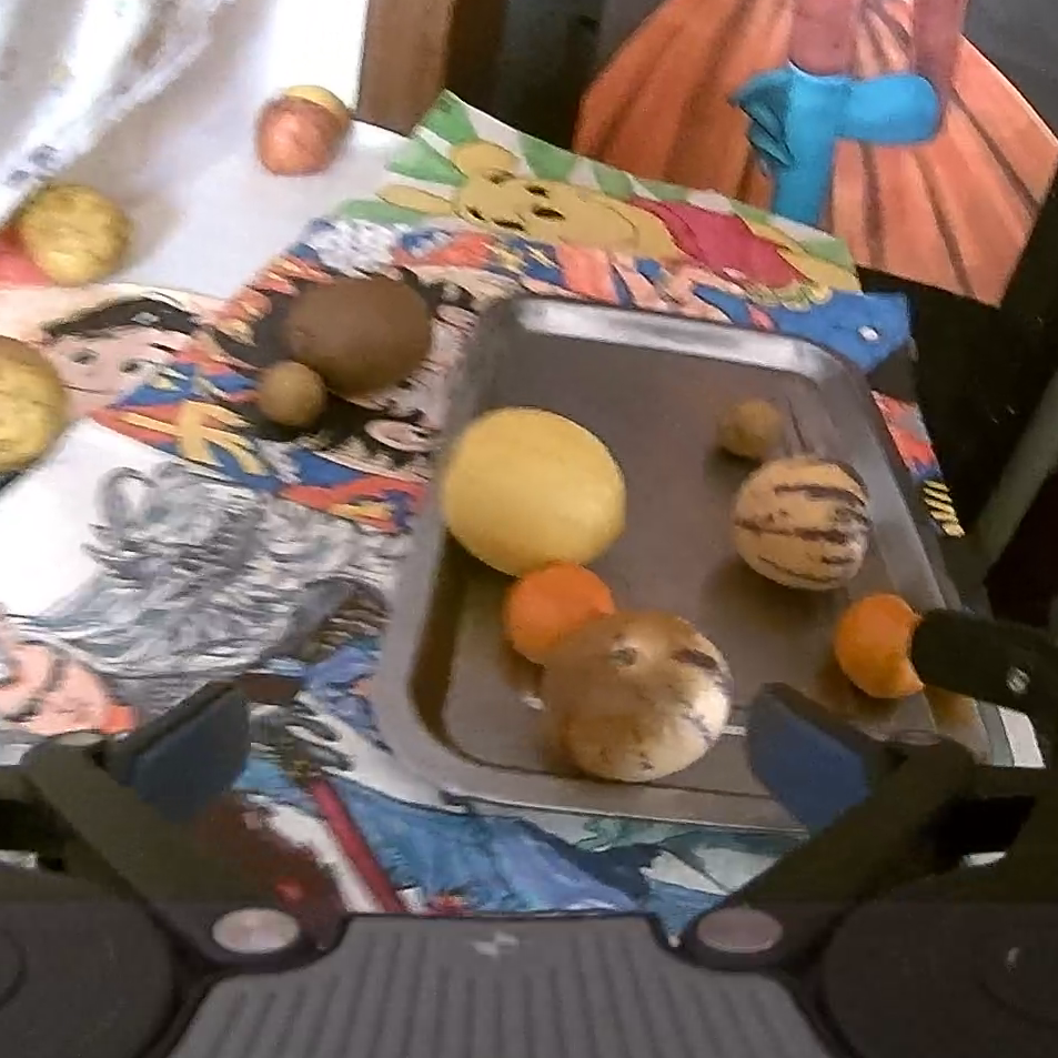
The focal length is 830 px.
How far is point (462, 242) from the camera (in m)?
0.484
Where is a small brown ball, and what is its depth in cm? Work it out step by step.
Position in the image: (292, 391)
Edges: (258, 385), (325, 407)
Apparent size = √((325 − 258)² + (407 − 385)²) = 71 px
Physical size ≈ 2.9 cm
Depth = focal length × physical size ÷ apparent size = 830 × 2.9 ÷ 71 = 33.9 cm
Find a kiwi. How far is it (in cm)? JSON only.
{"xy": [361, 333], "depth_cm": 33.6}
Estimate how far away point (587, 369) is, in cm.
40.4
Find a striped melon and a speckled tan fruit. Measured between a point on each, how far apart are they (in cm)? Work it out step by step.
Striped melon: pixel (799, 519), depth ≈ 26.8 cm
Speckled tan fruit: pixel (642, 696), depth ≈ 20.4 cm
Offset across the image ≈ 7.9 cm
Depth offset = 26.8 − 20.4 = 6.4 cm
Total distance = √(offset across the image² + depth offset²) = √(7.9² + 6.4²) = 10.2 cm
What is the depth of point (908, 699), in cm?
25.4
